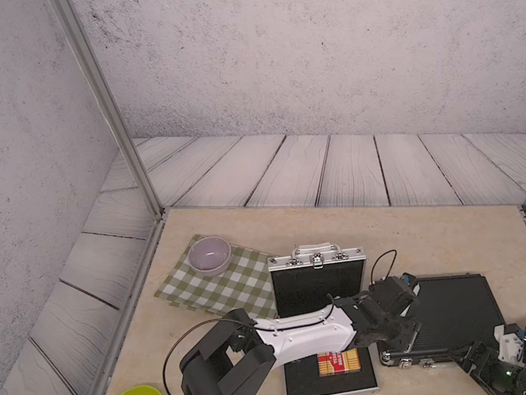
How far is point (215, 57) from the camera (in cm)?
92.2
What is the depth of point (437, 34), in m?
0.879
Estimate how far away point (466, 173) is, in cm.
118.1
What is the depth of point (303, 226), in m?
1.196
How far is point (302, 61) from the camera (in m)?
0.928
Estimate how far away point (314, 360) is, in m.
0.887
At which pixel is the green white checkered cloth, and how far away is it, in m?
(248, 283), 1.052 m
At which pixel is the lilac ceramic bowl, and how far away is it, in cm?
(208, 256), 108.1 cm
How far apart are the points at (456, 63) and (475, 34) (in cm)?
7.0
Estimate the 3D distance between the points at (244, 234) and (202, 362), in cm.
69.6
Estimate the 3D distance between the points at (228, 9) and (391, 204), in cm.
70.6
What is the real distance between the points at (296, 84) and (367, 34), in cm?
20.2
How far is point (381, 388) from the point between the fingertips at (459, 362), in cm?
18.0
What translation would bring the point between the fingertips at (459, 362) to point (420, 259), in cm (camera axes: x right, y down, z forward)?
-2.5, -21.4, 24.8
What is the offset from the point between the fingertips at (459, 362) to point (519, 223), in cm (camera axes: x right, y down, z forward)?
30.1, -31.9, 33.8
